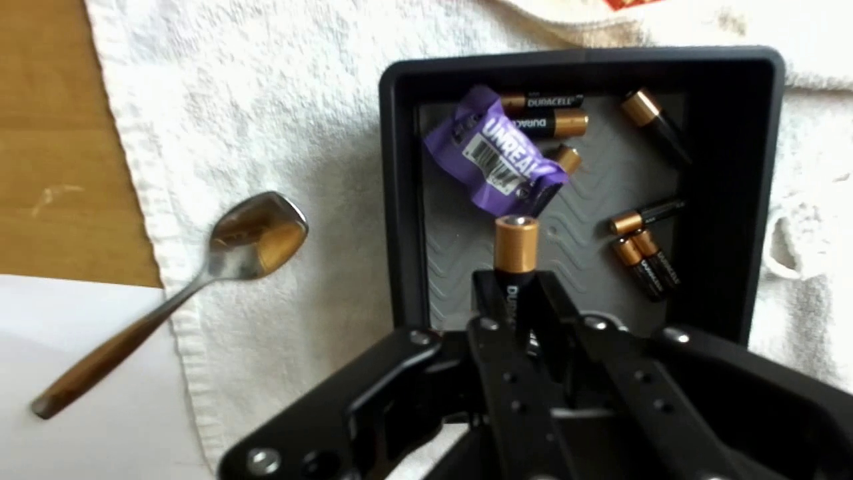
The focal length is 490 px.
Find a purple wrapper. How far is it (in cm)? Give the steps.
Position in the image: (484, 152)
Opposite edges: (453, 113), (541, 208)
Apparent span = √((541 − 453)² + (208 − 113)²) = 129 px
Actual span ≈ 6.3 cm
Depth = focal length × actual span / apparent span = 490 × 6.3 / 129 = 23.9 cm
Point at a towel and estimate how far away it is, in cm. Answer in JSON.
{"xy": [241, 77], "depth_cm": 24.5}
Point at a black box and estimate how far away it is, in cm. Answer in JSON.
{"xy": [730, 79], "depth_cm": 22.4}
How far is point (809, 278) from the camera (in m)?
0.268
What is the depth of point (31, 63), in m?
0.244
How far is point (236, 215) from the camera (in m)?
0.248
